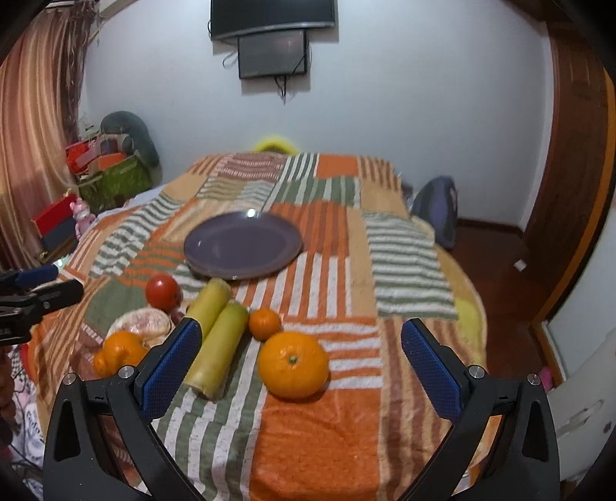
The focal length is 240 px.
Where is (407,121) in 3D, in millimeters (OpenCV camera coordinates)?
(638, -803, 1163)

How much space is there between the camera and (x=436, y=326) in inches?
10.18

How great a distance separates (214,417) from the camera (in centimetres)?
17.1

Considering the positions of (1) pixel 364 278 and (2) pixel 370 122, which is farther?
(2) pixel 370 122

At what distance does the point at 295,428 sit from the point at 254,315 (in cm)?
12.9

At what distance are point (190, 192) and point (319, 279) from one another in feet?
1.453

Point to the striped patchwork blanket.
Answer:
[346,442]

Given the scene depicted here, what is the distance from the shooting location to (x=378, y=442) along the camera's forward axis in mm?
161

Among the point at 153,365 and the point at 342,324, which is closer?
the point at 153,365

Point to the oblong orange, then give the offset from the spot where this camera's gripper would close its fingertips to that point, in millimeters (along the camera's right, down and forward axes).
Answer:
(123, 351), offset (-170, 54, 37)

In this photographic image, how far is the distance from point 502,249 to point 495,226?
0.270 meters

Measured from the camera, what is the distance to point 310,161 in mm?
681

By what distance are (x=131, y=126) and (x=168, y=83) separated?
0.386 m

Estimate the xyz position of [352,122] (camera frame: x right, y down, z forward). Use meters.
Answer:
(0.300, -0.781, 1.226)

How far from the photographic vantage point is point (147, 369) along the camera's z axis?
0.065m

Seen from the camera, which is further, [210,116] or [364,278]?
[210,116]

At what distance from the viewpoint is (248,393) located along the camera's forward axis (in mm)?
200

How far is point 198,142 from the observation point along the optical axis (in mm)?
1363

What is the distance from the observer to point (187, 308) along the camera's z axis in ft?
0.894

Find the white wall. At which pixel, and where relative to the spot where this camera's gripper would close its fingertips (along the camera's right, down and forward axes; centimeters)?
[385,108], offset (49.0, -89.8, 101.0)
